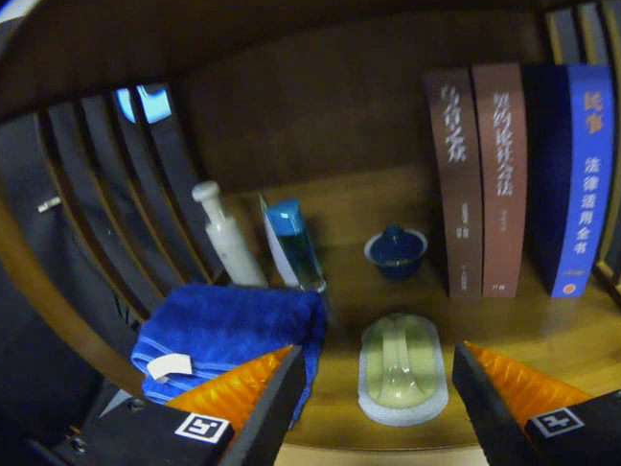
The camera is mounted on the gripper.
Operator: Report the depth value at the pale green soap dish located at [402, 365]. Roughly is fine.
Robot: 21 cm
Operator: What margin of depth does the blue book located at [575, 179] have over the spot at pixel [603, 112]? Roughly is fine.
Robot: 4 cm
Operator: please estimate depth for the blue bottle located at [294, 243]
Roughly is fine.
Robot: 36 cm
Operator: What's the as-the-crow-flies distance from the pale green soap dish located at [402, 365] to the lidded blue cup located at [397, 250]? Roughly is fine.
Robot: 18 cm
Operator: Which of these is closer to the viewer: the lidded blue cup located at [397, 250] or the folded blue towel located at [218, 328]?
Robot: the folded blue towel
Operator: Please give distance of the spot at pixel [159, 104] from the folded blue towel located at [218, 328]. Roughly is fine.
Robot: 36 cm
